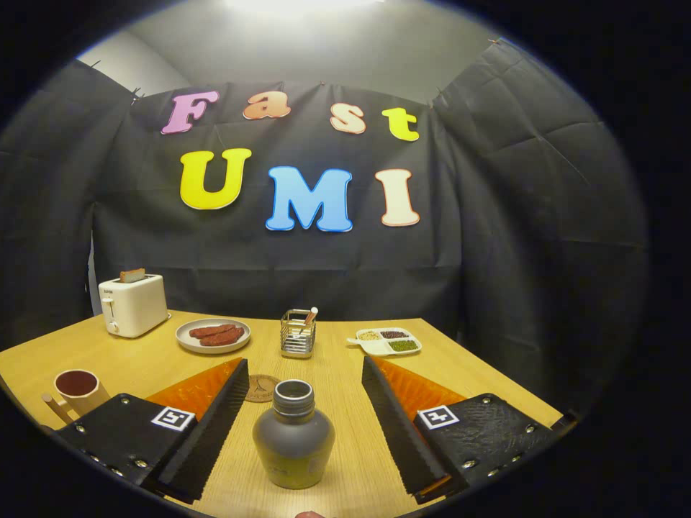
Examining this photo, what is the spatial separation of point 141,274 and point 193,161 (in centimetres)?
62.8

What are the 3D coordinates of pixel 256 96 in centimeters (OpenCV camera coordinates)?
(-39.3, -95.2, 84.0)

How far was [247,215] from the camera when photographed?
83.8 centimetres

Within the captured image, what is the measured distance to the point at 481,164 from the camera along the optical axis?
0.77 metres

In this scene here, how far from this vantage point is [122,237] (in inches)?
29.16

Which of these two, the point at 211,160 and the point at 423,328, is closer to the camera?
the point at 423,328

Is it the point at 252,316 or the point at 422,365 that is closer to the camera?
the point at 422,365

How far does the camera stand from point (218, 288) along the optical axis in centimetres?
82.2

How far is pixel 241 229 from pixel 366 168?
566 mm

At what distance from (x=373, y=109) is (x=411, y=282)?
0.92 m

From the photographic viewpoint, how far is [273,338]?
552mm

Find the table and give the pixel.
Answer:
[346, 467]

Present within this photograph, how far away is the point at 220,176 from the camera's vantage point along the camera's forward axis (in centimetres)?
82.3

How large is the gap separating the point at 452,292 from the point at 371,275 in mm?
342

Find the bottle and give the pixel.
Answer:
(294, 435)

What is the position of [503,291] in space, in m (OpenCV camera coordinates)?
(0.543, 0.116, 0.662)

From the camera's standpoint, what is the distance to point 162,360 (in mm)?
347

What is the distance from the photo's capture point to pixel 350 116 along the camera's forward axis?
0.90 metres

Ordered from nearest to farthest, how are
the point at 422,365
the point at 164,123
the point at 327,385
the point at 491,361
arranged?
the point at 327,385
the point at 422,365
the point at 491,361
the point at 164,123
